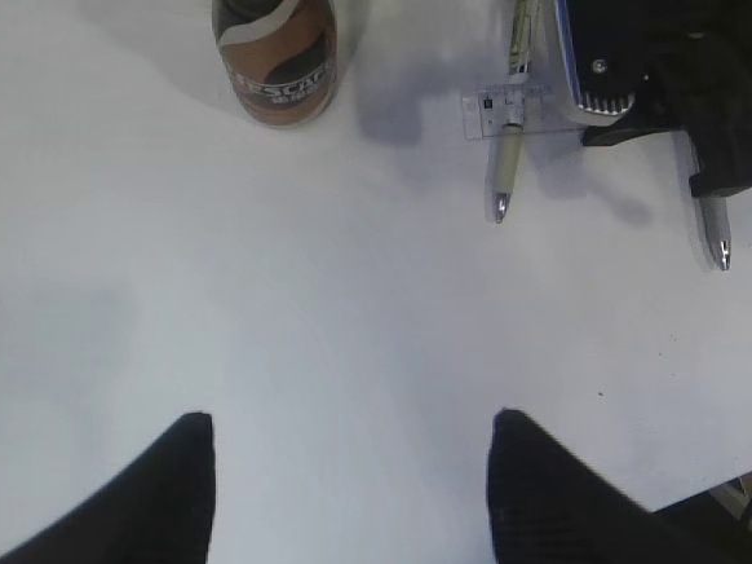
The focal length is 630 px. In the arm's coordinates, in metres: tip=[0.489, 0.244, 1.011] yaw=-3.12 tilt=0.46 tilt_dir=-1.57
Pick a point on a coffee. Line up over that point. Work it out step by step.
Coffee: at (277, 53)
Where the gripper would land: (340, 386)
Offset right in the image: about -0.030 m
Offset up in the image: about 0.147 m
Image right, in the arm's axes = (cos(yaw), sin(yaw)) = (cos(-3.12), sin(-3.12)) = (-1.000, -0.022)
Image up, in the arm's axes = (-sin(yaw), cos(yaw)) = (0.022, -1.000)
Move = offset right * image right + offset up * image up = -0.030 * (-1.000, -0.022) + 0.147 * (0.022, -1.000) = (0.033, -0.146) m
New position = tip + move = (0.489, 0.244) + (0.033, -0.146) = (0.522, 0.098) m
Length of the move = sqrt(0.033^2 + (-0.146)^2) = 0.150 m
Already lined up (within 0.02 m)? 0.150 >= 0.02, so no
